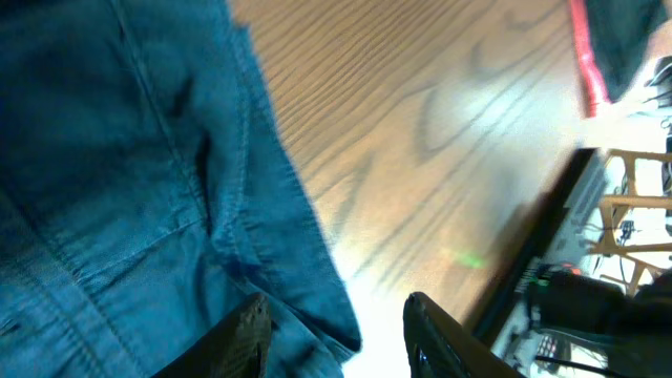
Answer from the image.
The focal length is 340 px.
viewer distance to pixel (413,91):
266 millimetres
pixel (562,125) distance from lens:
405 millimetres
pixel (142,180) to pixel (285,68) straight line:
102 millimetres
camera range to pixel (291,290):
202 millimetres
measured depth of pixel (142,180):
157 millimetres
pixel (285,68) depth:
205 millimetres
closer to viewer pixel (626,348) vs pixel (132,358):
pixel (132,358)
